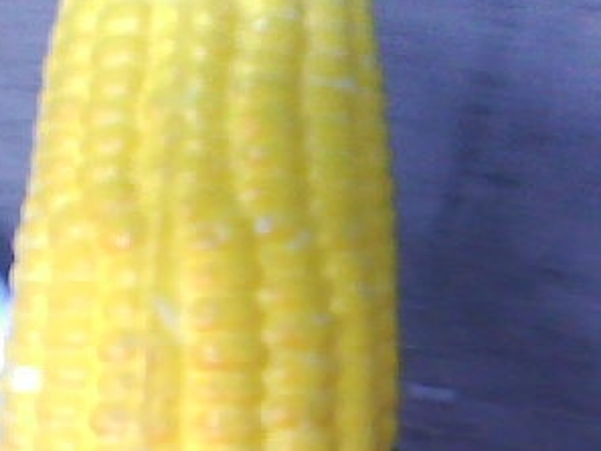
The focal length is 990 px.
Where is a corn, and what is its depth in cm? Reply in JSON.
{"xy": [195, 415], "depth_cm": 9.8}
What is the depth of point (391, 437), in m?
0.11
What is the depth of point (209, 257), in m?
0.10
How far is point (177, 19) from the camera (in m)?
0.11
